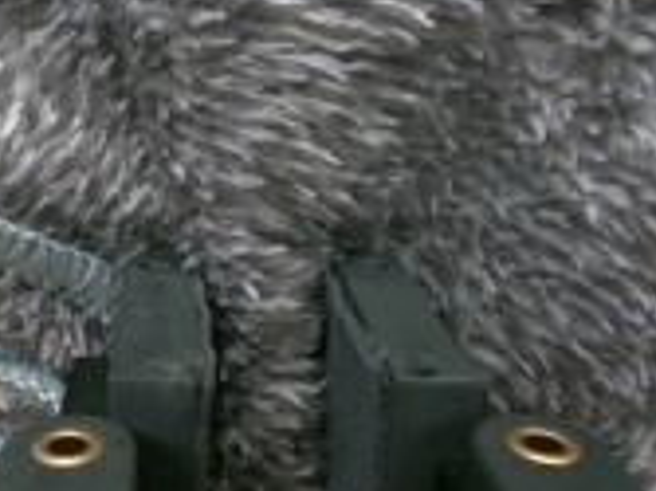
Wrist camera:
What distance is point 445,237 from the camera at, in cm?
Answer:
10.7
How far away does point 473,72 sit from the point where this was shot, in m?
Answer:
0.095
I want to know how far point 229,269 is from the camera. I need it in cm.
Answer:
10.1
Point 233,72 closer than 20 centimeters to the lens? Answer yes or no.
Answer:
yes
